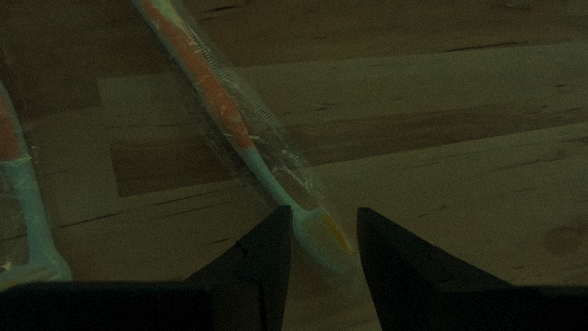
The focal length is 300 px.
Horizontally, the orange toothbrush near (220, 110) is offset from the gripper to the left.
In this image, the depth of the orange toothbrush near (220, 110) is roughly 11.0 cm.
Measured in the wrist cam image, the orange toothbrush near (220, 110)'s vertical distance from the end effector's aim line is 3.8 cm up.
